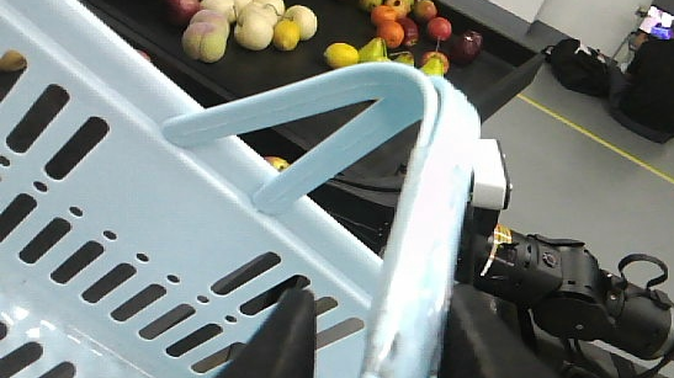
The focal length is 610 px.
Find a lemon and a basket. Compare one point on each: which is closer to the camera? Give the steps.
Lemon: at (340, 54), depth ≈ 139.7 cm
Basket: at (154, 239), depth ≈ 25.4 cm
Compare the depths: 25.4 < 139.7
Closer to the camera: basket
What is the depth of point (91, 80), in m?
0.209
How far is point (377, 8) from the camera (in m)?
1.782
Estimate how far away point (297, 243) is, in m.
0.243
